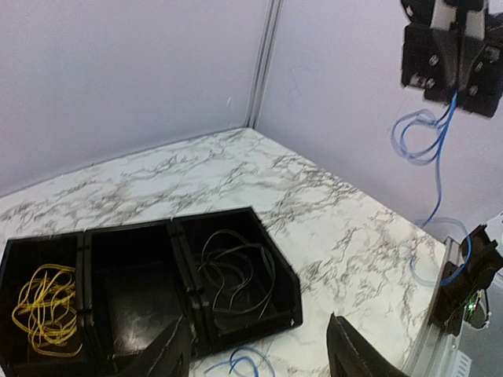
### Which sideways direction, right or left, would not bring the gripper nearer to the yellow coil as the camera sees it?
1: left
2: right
2

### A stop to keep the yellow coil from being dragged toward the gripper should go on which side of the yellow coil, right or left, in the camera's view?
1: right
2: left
1

